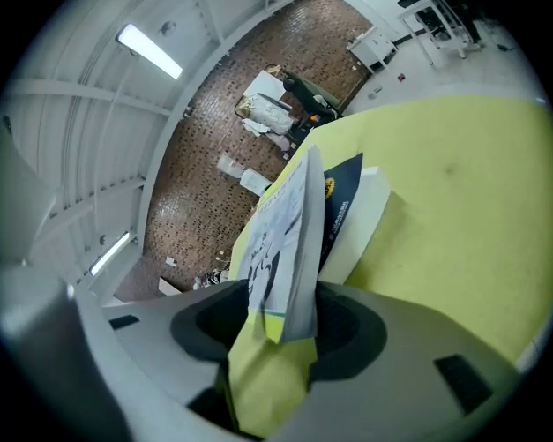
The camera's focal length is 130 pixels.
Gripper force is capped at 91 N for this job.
Input: What is the distance between the camera and the point near [340, 211]?
Output: 0.11 m
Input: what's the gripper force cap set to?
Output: The gripper force cap is 91 N.
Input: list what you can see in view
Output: Gripper fingers, booklets or papers, a yellow tabletop, a brick wall, ceiling lights, and some furniture in the background.
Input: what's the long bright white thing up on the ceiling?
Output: A tube-style ceiling light
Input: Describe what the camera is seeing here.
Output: A fisheye wrist view shows a gripper around some upright booklets or papers over a yellow surface, with a brick wall and a white ceiling with lights behind.
